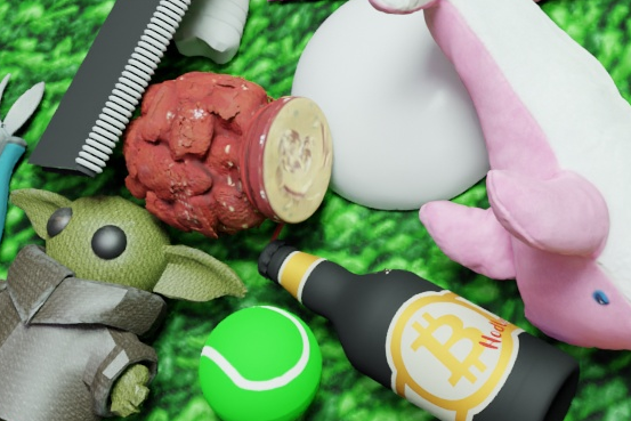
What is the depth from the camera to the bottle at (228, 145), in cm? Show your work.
Edge pixels: (123, 154), (333, 154)
True span across the view: about 12.1 cm
Span in the image = 333 - 123 = 210 px
Focal length: about 1050 px
Distance from the camera = focal length * true span / span in the image = 1050 * 12.1 / 210 = 60.5 cm
